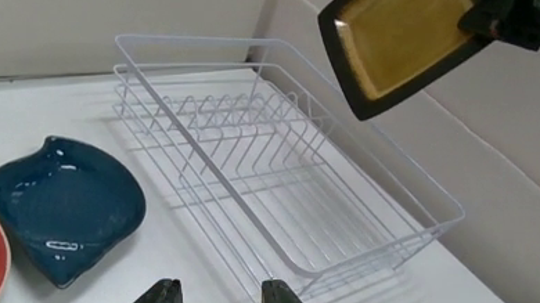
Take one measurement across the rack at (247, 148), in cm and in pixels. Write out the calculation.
True size ≈ 52.4 cm
Edges: (139, 36), (382, 279)
Size in the image = sqrt((382 - 139)^2 + (279 - 36)^2) = 344 px
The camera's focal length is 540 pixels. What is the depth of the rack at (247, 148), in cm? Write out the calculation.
Depth = focal length * true size / size in the image = 540 * 52.4 / 344 = 82.3 cm
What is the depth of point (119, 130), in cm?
72.9
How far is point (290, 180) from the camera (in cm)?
79.8
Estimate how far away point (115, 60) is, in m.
0.85
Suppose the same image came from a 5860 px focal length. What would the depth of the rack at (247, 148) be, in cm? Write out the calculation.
Depth = focal length * true size / size in the image = 5860 * 52.4 / 344 = 892.6 cm
